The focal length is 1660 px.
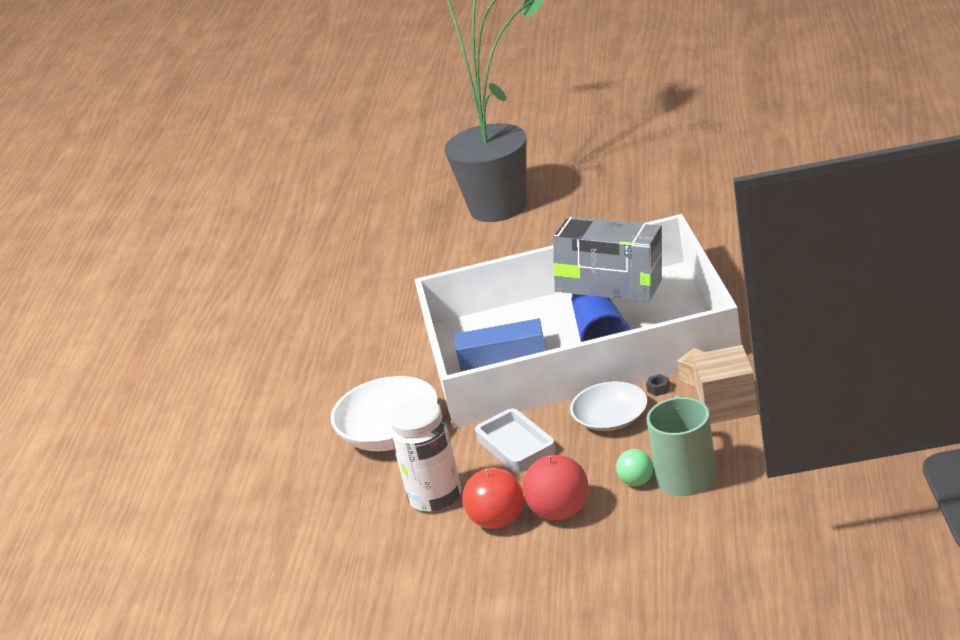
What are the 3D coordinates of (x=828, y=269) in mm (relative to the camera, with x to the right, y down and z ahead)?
(343, -50, 1628)

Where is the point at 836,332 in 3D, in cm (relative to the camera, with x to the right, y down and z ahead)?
(35.9, 1.3, 166.8)

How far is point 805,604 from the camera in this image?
171.6 cm

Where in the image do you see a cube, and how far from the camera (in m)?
(725, 383), 1.974 m

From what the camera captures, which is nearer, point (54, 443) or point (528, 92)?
point (54, 443)

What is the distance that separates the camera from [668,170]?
100.92 inches

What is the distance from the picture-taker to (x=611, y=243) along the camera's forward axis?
213.2 centimetres

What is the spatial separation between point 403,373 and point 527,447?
0.871 feet

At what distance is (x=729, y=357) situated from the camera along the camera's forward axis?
2.00m

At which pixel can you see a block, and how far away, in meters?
(499, 343), 2.172 meters

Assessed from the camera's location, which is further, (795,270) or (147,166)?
(147,166)

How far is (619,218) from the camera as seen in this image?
8.088 feet

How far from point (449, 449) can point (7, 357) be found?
2.779 ft

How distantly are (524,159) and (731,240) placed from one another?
0.35m

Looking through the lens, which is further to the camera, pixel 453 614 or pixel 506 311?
pixel 506 311

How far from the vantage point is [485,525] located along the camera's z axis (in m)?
1.89

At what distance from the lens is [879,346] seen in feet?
5.51

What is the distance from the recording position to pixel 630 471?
1.90m

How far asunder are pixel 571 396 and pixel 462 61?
113.5cm
